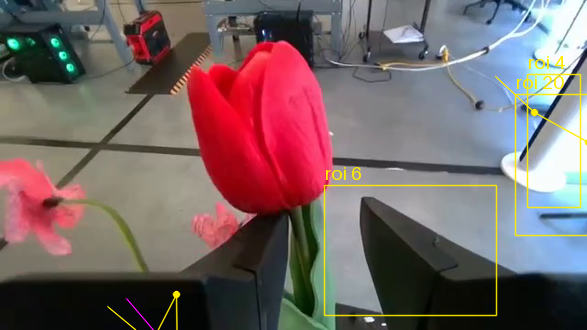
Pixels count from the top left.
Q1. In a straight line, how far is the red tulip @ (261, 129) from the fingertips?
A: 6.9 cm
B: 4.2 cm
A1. B

